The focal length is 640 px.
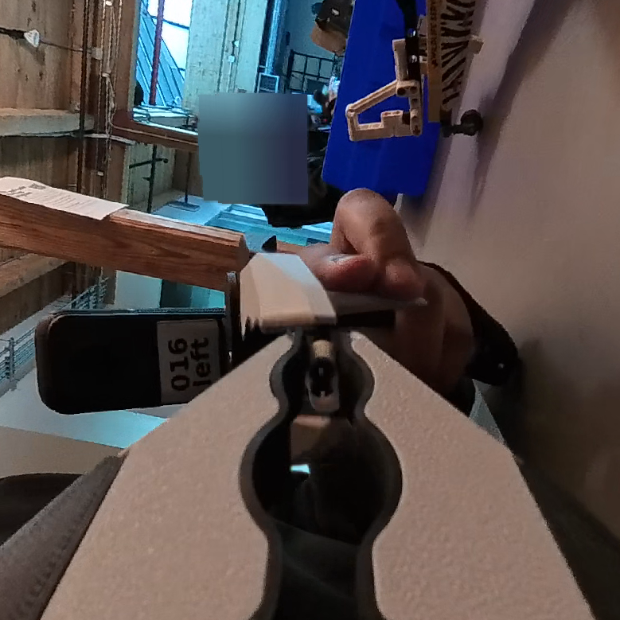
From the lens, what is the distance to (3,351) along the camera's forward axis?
4936 mm

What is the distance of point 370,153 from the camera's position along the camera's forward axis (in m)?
0.63

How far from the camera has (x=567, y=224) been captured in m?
0.26

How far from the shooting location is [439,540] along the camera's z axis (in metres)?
0.08
